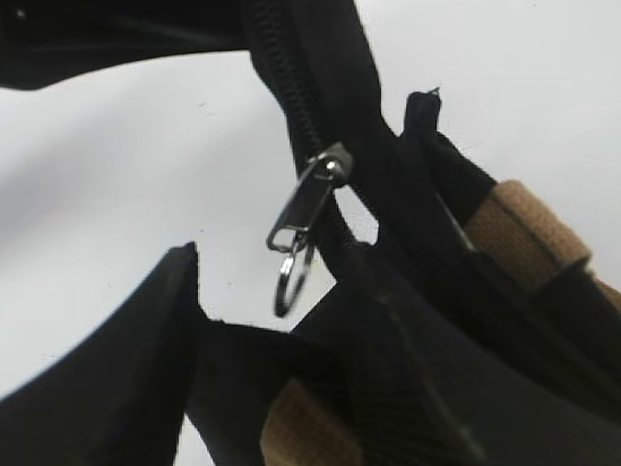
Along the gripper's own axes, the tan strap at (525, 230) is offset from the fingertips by 2.6 inches right, 0.0 inches up and 0.9 inches forward.
